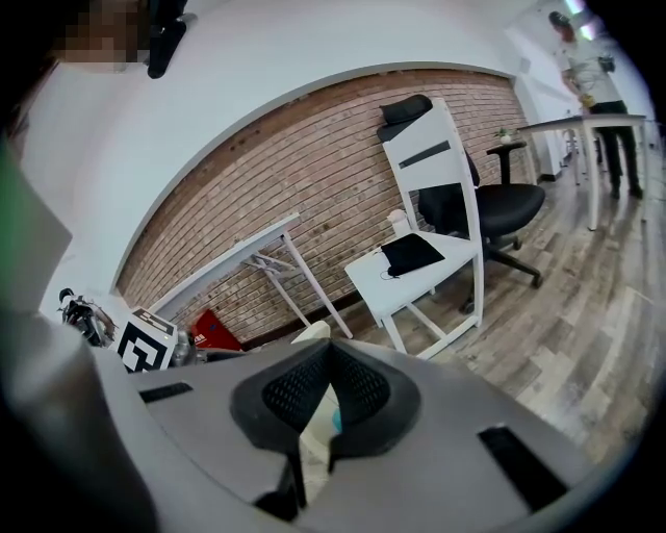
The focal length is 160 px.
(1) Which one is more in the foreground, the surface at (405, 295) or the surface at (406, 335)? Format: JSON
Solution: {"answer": "surface at (405, 295)"}
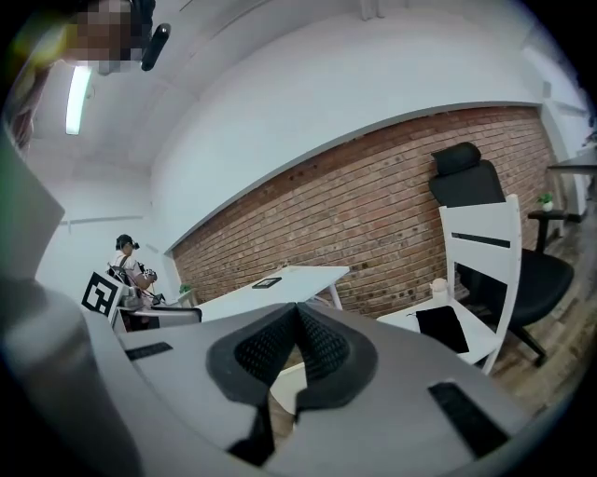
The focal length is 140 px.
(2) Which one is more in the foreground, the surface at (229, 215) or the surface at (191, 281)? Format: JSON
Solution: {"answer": "surface at (229, 215)"}
